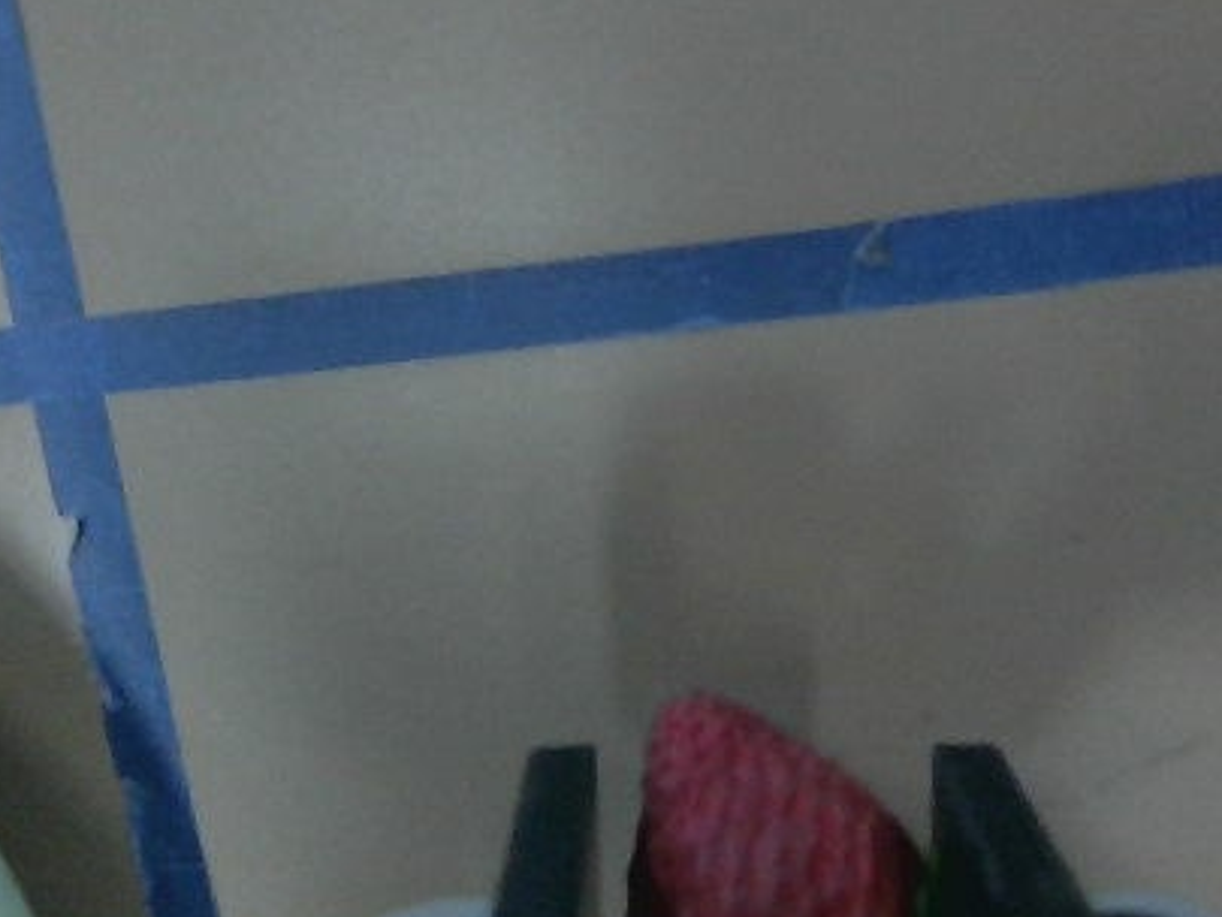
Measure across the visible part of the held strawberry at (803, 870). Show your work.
Real size ≈ 3.3 cm
Edge pixels: (632, 870), (936, 870)
Size in the image = 936 − 632 = 304 px
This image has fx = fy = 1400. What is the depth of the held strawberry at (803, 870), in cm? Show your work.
Depth = focal length × real size ÷ size in the image = 1400 × 3.3 ÷ 304 = 15.2 cm
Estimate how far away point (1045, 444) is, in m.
0.16
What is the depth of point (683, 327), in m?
0.16
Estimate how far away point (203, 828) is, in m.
0.18
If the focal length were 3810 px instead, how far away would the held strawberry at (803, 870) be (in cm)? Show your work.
Depth = focal length × real size ÷ size in the image = 3810 × 3.3 ÷ 304 = 41.4 cm
